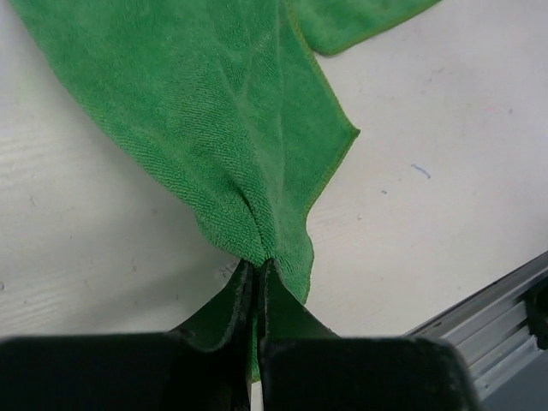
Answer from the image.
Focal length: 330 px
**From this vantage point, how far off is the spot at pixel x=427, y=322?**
30.0 cm.

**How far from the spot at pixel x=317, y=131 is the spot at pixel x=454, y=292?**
20.7 cm.

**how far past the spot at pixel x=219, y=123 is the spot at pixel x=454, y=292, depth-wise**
13.7 cm.

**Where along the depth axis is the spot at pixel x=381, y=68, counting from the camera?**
26.2 cm.

